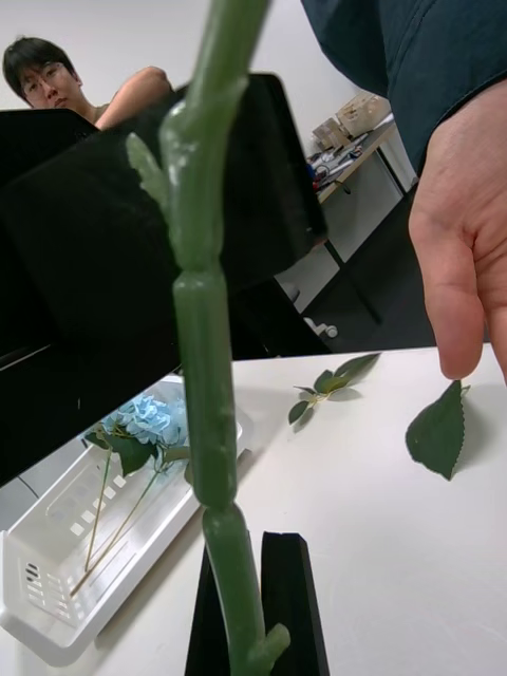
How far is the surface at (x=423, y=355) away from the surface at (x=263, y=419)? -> Looks like 0.26 meters.
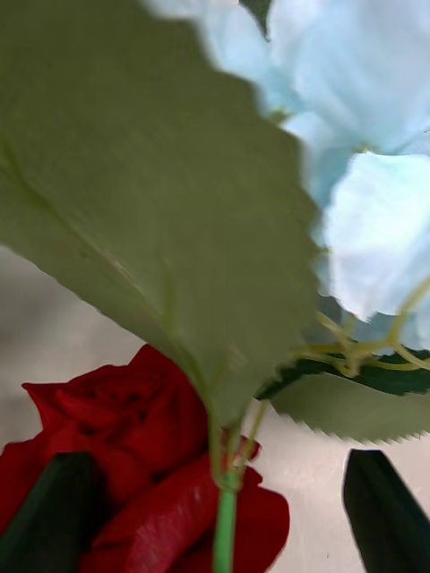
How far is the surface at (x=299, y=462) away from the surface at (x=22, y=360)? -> Looks like 0.12 meters.
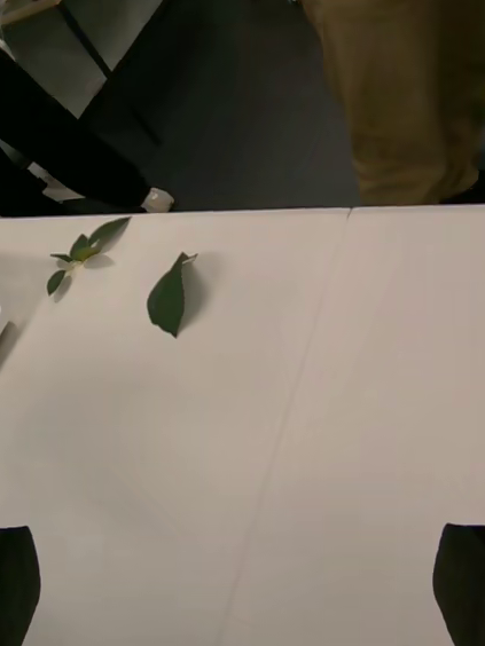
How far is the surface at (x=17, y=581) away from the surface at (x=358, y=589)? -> Looks like 0.30 meters.
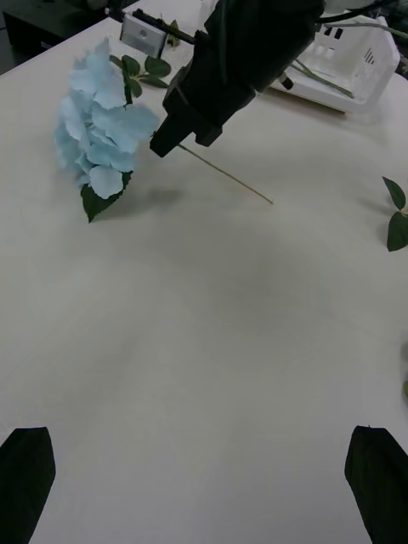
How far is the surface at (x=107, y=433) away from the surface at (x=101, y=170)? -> Looks like 0.26 meters.
